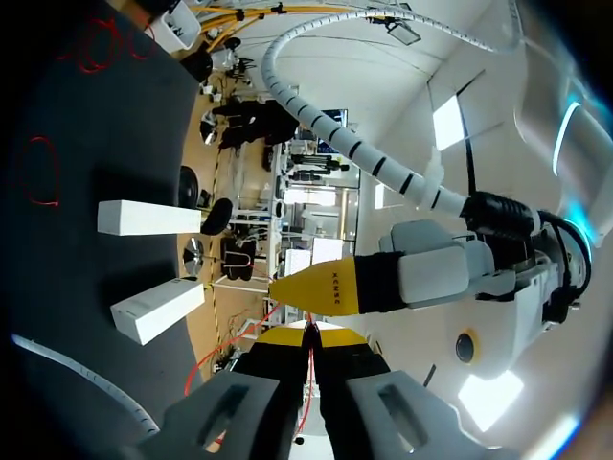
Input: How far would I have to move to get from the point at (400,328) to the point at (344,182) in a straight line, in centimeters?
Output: I get 424.2 centimeters.
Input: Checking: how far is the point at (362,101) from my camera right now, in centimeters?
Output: 291.6 centimeters or so.
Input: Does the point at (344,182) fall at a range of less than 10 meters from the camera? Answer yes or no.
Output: Yes.
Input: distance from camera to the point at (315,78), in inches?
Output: The point at (315,78) sits about 93.2 inches away.
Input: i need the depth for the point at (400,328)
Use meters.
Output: 2.785 meters.
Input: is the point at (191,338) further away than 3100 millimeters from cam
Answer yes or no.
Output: No.
